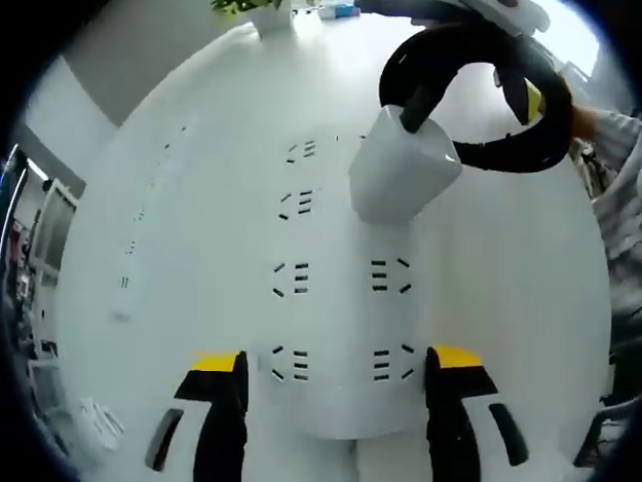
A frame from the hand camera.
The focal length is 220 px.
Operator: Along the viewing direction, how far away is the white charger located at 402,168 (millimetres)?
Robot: I'd say 69 millimetres.
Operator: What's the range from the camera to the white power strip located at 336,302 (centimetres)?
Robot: Estimated at 10.1 centimetres.
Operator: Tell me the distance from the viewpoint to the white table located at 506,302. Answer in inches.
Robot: The camera is 4.4 inches from the white table located at 506,302.
